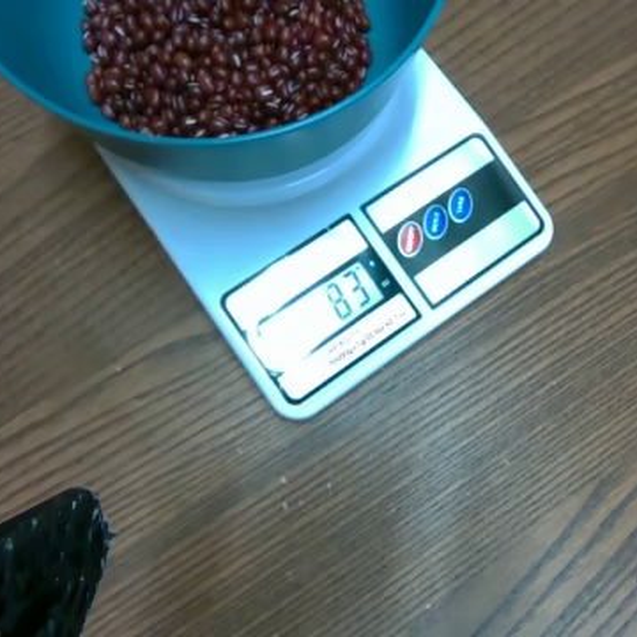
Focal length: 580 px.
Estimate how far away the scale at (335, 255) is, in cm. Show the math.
Actual size ≈ 15.1 cm
Edge pixels: (194, 290), (467, 104)
Apparent size = √((467 - 194)² + (290 - 104)²) = 330 px
Distance from the camera = focal length · actual size / apparent size = 580 · 15.1 / 330 = 26.5 cm
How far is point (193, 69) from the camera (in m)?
0.228
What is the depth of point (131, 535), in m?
0.237
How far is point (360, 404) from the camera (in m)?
0.256
